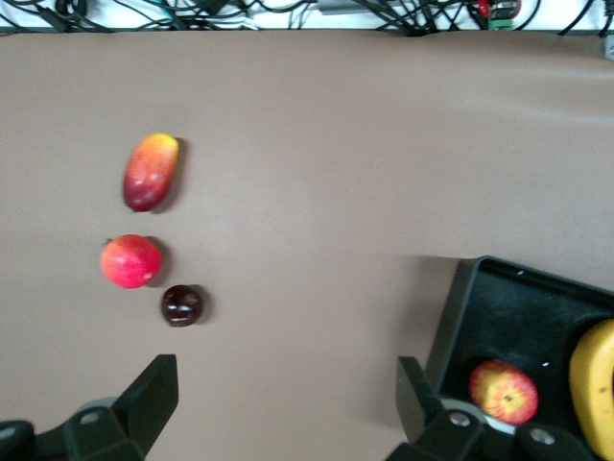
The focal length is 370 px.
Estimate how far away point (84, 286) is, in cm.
59.1
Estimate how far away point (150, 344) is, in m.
0.58
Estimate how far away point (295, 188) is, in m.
0.55
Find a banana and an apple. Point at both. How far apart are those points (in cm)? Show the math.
Banana: at (591, 364), depth ≈ 46.0 cm
Apple: at (502, 391), depth ≈ 45.1 cm
Offset in the image plane ≈ 12.0 cm
Depth offset = 46.0 - 45.1 = 0.9 cm
Total distance = √(offset in the image plane² + depth offset²) = √(12.0² + 0.9²) = 12.0 cm
